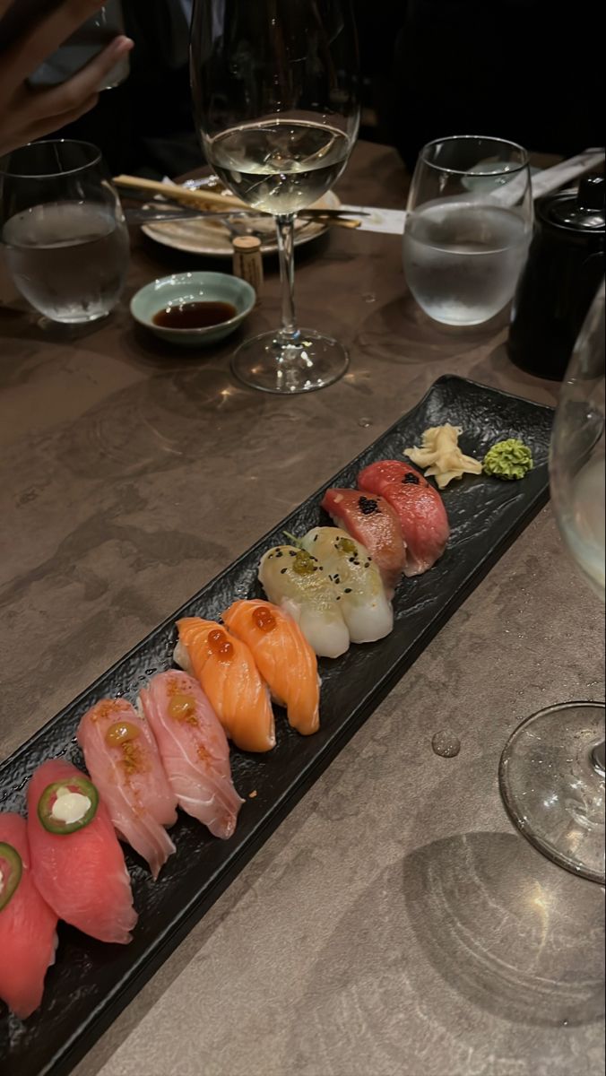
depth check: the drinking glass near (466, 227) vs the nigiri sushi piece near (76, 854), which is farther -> The drinking glass is further away.
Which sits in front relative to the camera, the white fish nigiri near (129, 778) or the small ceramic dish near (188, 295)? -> The white fish nigiri is the nearer one.
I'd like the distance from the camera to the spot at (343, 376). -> Maybe 27.7 in.
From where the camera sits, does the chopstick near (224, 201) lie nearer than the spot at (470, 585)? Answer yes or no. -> no
